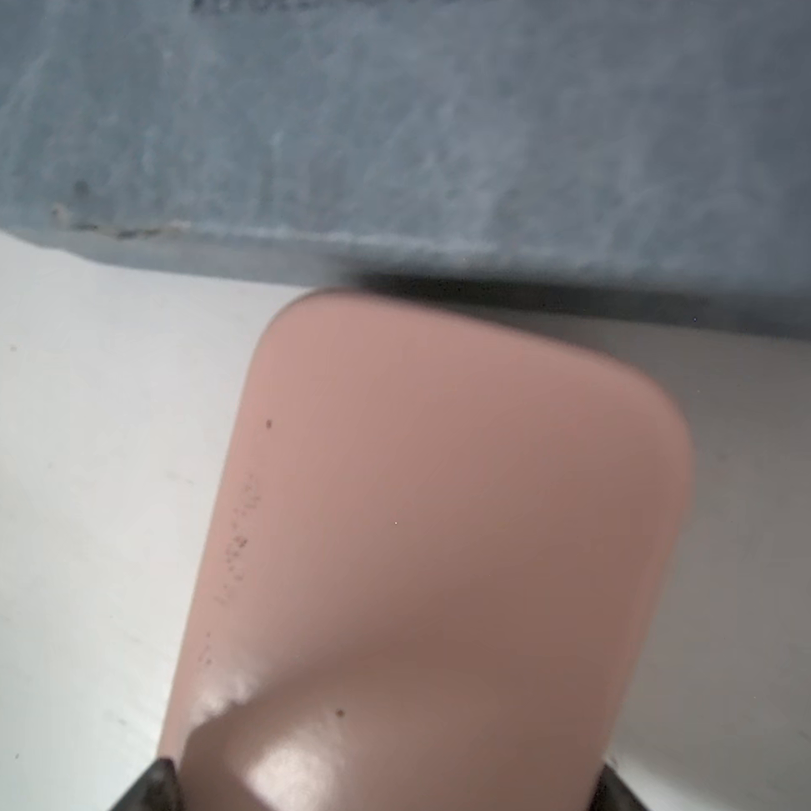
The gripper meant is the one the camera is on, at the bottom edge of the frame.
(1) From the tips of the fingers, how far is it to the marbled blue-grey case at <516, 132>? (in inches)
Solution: approximately 3.8 in
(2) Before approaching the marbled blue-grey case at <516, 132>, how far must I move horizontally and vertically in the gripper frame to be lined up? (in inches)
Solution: 0.7 in right and 3.6 in up
